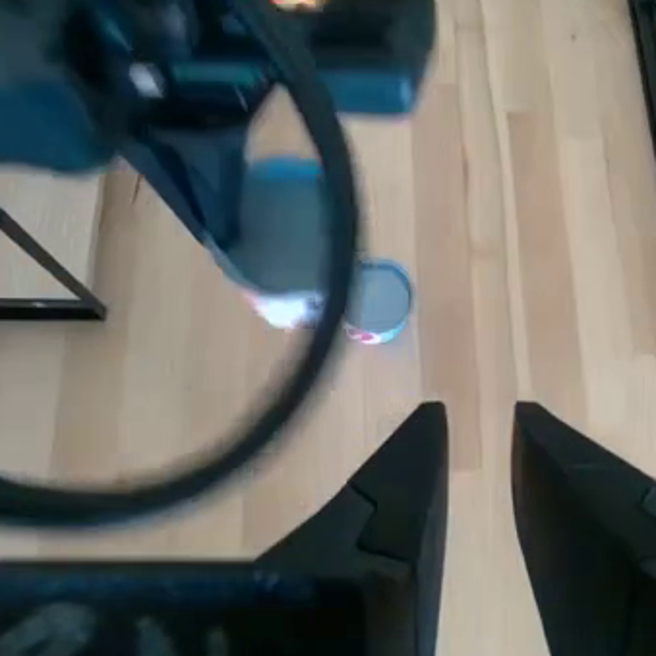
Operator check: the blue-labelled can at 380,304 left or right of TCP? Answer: Left.
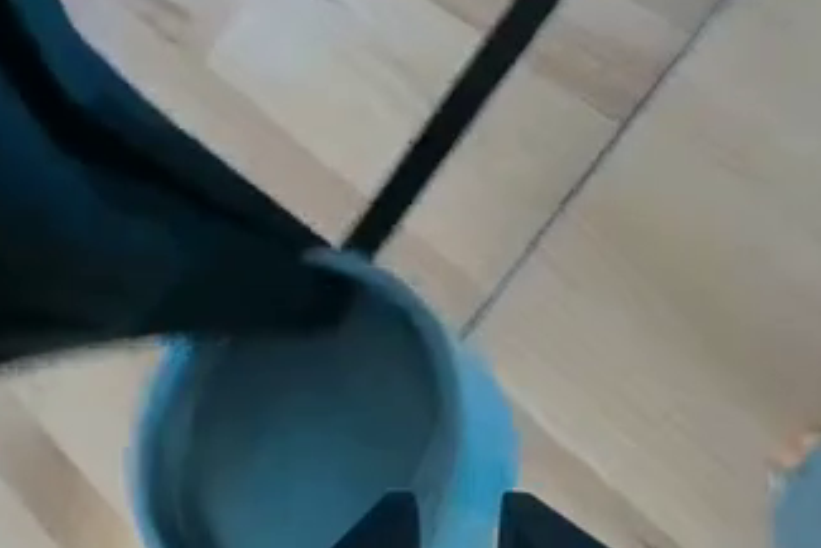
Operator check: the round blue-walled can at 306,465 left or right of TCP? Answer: Left.
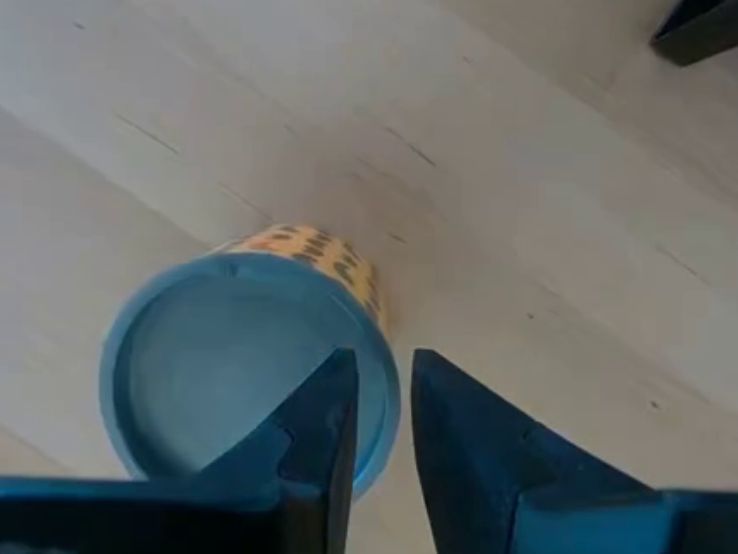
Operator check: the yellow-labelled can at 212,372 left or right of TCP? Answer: Left.
